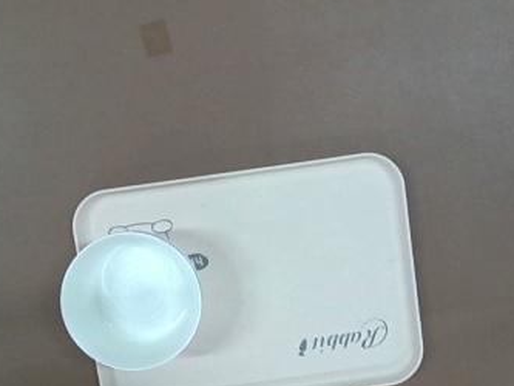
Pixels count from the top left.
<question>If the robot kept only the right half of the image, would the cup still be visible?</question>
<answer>No</answer>
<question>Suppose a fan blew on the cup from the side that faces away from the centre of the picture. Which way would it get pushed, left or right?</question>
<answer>Right</answer>
